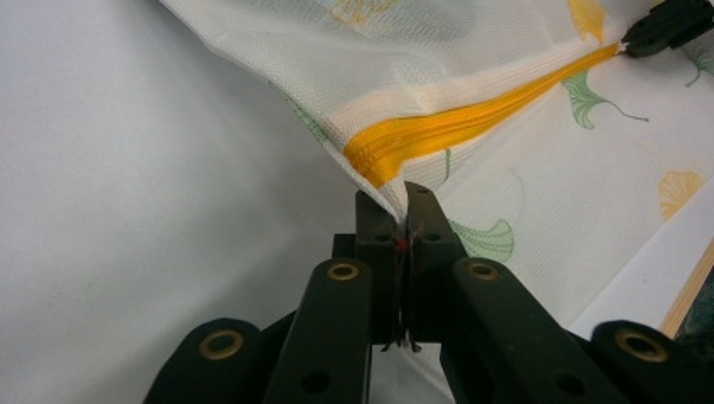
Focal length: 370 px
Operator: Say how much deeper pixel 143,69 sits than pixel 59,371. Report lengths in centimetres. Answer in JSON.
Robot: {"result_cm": 4.4}
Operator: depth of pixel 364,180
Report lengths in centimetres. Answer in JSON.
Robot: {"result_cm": 9.9}
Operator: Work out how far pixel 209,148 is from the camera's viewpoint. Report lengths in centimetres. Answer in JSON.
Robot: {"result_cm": 13.6}
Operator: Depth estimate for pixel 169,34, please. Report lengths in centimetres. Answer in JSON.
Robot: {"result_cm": 15.3}
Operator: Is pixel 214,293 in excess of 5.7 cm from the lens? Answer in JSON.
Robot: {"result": true}
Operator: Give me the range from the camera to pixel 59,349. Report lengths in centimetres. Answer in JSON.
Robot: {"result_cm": 10.1}
